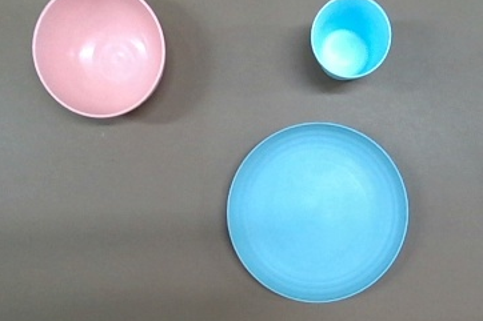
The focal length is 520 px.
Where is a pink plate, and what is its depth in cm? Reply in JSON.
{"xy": [99, 48], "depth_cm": 55.7}
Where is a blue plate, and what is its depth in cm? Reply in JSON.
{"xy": [319, 205], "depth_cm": 59.0}
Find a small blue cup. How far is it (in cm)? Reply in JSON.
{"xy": [351, 28], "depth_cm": 55.6}
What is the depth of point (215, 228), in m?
0.59
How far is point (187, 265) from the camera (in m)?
0.60
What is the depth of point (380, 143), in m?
0.58
